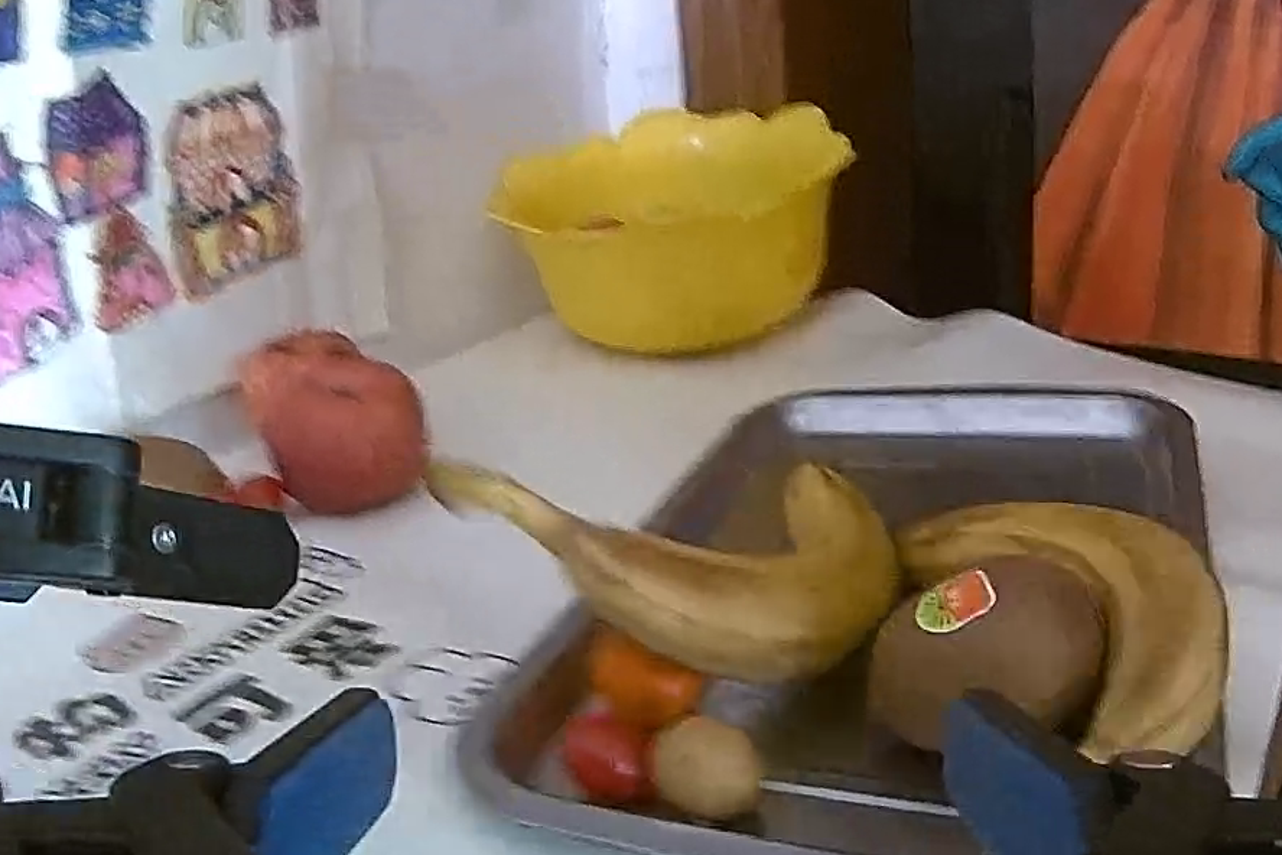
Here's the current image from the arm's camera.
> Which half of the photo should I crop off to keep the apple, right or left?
right
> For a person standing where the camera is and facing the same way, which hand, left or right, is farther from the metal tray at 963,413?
left
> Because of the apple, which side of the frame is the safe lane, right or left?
right
